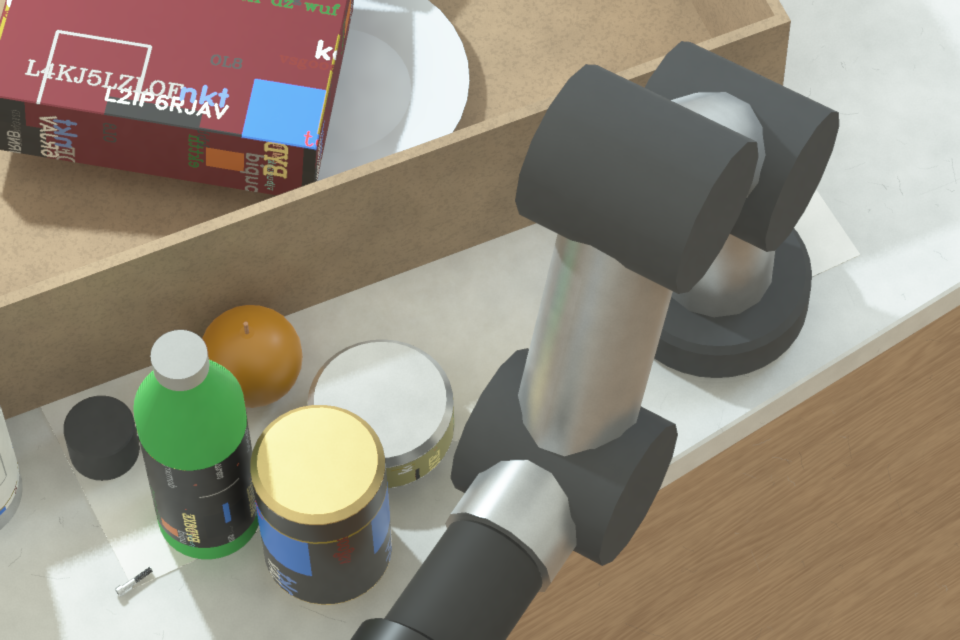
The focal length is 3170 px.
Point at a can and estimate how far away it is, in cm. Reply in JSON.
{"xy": [322, 504], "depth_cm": 171.8}
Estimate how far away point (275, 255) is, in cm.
184.5
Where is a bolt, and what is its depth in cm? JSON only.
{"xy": [132, 582], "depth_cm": 181.2}
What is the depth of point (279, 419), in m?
1.746
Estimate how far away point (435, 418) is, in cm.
182.9
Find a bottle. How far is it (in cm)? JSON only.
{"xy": [196, 449], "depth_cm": 171.2}
